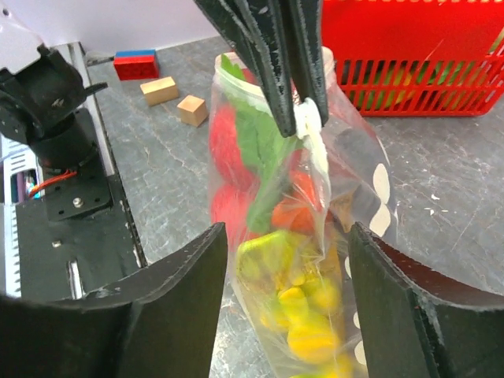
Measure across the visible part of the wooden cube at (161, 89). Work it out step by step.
True span ≈ 4.9 cm
Edge pixels: (144, 96), (175, 85)
Span in pixels = √((175 − 144)² + (96 − 85)²) = 33 px
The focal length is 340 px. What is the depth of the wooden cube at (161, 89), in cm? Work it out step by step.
Depth = focal length × true span / span in pixels = 340 × 4.9 / 33 = 50.5 cm
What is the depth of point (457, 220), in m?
0.419
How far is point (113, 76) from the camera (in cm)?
57.3
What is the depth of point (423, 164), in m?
0.473
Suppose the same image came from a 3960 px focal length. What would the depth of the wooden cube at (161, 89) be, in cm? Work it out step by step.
Depth = focal length × true span / span in pixels = 3960 × 4.9 / 33 = 588.0 cm
